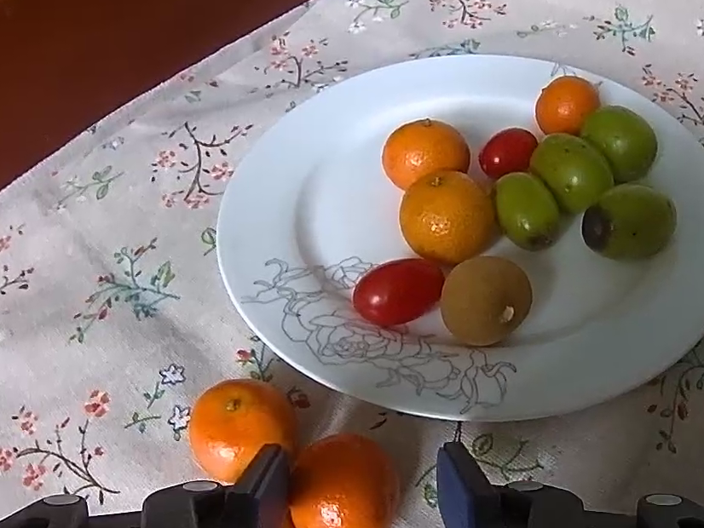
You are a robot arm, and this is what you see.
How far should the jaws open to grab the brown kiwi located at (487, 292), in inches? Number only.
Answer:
1.1
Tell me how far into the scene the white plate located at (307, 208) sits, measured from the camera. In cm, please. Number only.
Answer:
25.6
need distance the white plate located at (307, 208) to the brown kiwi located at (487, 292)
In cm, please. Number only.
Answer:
9.5
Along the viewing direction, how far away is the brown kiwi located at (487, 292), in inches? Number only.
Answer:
7.6
